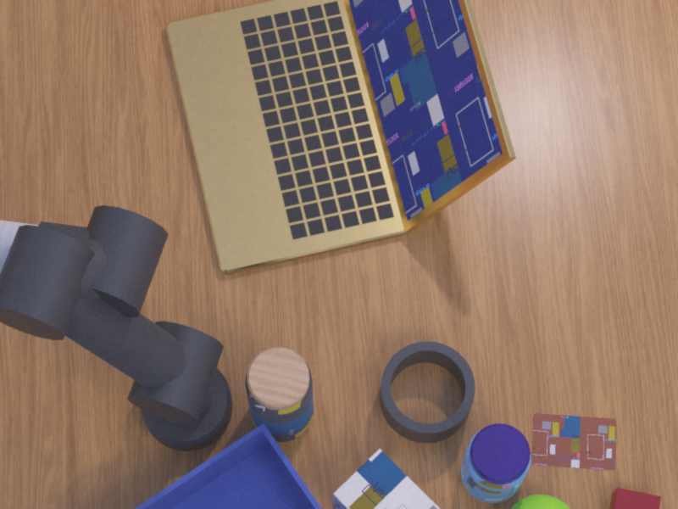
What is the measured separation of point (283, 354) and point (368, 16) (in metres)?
0.43

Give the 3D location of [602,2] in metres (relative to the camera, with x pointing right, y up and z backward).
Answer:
(0.297, 0.283, -1.892)

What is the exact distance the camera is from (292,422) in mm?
1650

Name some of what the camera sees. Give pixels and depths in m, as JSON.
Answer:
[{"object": "card", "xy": [574, 441], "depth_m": 1.731}]

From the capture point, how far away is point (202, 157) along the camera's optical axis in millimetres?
1818

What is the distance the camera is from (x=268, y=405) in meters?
1.59

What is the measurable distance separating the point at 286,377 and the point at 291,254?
21.8 centimetres

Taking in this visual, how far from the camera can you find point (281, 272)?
1.79m

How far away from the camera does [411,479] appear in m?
1.72

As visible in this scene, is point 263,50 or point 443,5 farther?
point 263,50

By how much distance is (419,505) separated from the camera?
5.369 ft

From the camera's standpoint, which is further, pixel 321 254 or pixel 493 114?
pixel 321 254

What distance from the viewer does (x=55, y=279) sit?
1.41 metres

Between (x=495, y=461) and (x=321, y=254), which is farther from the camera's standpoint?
(x=321, y=254)

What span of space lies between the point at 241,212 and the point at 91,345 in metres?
0.35

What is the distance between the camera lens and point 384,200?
70.93 inches

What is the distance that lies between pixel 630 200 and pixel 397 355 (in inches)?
12.57

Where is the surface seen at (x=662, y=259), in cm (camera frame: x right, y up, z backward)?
(34.5, -0.5, -179.5)
